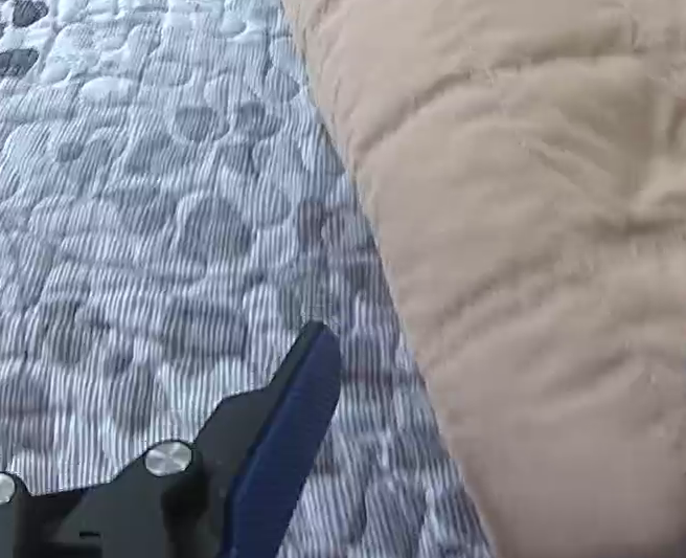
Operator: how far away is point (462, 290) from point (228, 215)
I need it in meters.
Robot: ~0.098 m
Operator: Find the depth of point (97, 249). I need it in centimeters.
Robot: ~19.8 cm
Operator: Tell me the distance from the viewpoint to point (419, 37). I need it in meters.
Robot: ~0.173 m
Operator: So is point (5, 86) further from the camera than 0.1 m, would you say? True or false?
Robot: true
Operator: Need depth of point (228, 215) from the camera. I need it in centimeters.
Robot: ~21.4 cm
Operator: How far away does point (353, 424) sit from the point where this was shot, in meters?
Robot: ~0.179 m
